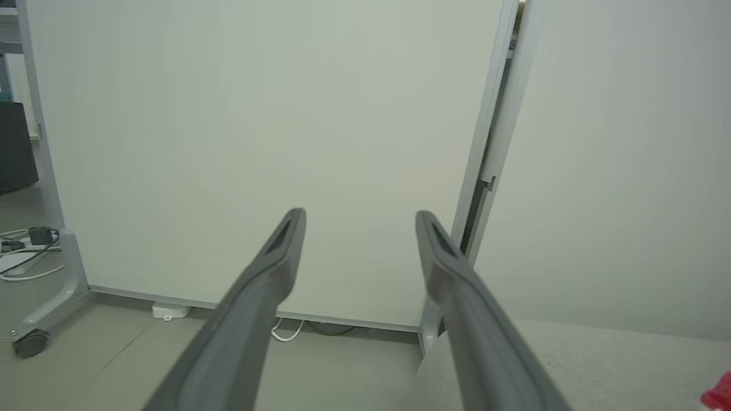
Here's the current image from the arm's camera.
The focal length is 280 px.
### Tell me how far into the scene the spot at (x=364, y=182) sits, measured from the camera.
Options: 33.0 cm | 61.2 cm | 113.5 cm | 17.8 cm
61.2 cm

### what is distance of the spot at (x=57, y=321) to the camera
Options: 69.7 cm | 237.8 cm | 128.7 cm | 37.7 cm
69.7 cm

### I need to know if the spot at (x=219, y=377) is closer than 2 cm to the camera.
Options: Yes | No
No

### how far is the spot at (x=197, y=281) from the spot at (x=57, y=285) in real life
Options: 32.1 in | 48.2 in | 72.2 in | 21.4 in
21.4 in

